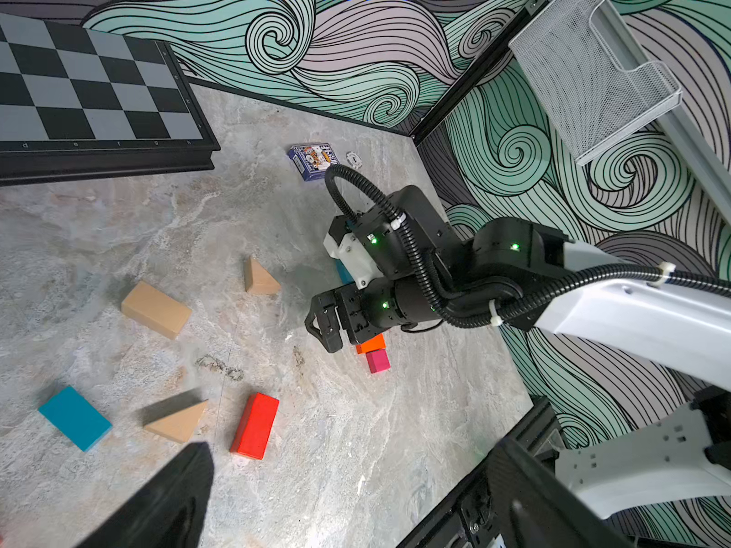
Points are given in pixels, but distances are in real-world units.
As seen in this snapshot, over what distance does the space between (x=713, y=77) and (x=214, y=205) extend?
0.794 m

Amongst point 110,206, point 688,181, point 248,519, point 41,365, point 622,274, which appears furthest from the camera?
point 688,181

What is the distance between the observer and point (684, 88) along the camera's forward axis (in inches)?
21.54

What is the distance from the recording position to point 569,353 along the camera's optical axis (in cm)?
71.1

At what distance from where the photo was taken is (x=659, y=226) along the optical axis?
1.961 feet

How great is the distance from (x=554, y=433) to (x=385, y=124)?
0.807 m

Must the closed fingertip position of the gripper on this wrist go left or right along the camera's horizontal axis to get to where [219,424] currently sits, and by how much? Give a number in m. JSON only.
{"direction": "left", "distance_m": 0.156}

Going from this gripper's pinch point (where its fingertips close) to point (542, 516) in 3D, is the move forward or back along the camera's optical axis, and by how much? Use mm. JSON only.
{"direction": "back", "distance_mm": 24}

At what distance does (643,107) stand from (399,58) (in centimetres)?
44.5

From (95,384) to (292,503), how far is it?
23.5cm

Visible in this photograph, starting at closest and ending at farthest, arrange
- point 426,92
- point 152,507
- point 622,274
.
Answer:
point 152,507 → point 622,274 → point 426,92

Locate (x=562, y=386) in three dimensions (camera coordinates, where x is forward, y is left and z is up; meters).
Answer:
(0.728, -0.448, -0.243)

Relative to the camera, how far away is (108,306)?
30.6cm

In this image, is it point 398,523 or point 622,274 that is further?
point 398,523

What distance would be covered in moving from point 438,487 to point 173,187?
0.554 metres

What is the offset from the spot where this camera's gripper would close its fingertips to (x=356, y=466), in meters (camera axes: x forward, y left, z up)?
(0.306, 0.008, -0.186)

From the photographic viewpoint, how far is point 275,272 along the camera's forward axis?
440mm

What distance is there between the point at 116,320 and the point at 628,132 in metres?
0.795

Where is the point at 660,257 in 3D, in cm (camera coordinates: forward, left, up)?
(60.2, -54.5, 2.9)

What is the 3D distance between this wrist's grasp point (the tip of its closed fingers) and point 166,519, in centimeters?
4.9

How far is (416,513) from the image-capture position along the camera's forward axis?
0.429m

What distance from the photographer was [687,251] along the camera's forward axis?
577mm

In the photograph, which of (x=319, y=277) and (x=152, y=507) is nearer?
(x=152, y=507)

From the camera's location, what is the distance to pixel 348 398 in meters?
0.432

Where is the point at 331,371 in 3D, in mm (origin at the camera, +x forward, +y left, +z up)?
(434, 50, -130)

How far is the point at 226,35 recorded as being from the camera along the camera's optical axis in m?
0.488

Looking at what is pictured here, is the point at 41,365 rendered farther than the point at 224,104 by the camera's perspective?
No
